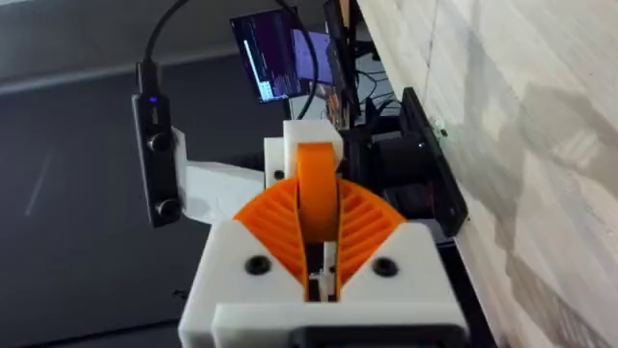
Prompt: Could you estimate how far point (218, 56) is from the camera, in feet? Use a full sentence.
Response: Measured from the camera, point (218, 56) is 8.7 ft away.

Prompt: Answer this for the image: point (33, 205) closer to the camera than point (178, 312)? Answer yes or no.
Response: no

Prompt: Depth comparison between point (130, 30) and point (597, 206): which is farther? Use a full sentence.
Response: Of point (130, 30) and point (597, 206), the camera is farther from point (130, 30).

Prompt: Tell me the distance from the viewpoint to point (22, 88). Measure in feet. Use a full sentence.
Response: Point (22, 88) lies at roughly 8.6 ft from the camera.

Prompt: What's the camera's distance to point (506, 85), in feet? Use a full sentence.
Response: The camera sees point (506, 85) at a depth of 0.9 ft.

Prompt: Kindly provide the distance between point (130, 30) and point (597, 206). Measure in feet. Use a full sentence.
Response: A string stretched from point (130, 30) to point (597, 206) would measure 9.8 ft.

